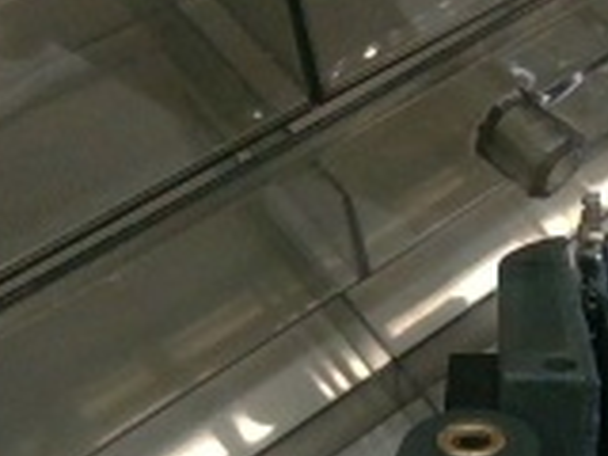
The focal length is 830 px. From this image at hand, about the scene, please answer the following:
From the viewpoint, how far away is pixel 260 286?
0.320ft

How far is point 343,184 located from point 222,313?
0.02 metres

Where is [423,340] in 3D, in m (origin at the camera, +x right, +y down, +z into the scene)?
(0.019, 0.017, 0.128)

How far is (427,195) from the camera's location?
0.338ft

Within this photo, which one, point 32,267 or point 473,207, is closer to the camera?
point 32,267

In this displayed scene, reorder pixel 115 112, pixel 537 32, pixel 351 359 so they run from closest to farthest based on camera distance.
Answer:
pixel 115 112 → pixel 537 32 → pixel 351 359

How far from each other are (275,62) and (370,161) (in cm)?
2.0

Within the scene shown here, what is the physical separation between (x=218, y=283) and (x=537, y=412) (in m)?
0.04

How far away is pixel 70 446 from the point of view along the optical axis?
98 mm

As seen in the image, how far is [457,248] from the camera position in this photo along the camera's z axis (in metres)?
0.11

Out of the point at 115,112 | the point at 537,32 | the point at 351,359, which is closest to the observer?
the point at 115,112

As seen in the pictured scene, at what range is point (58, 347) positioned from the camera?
0.284ft

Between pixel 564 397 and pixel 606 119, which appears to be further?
pixel 606 119

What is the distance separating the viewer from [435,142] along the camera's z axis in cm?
9.7

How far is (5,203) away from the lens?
0.07 meters

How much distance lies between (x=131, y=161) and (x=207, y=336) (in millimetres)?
28

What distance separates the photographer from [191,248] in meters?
0.09

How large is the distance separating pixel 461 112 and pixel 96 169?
41mm

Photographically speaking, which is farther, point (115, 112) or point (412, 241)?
point (412, 241)

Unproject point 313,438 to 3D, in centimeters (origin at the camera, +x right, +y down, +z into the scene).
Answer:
(0.2, 3.2, 12.8)

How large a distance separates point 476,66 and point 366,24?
1.8 cm

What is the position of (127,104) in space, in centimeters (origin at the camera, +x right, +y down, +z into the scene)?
(-1.4, -1.0, 7.3)

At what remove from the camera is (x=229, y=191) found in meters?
0.09
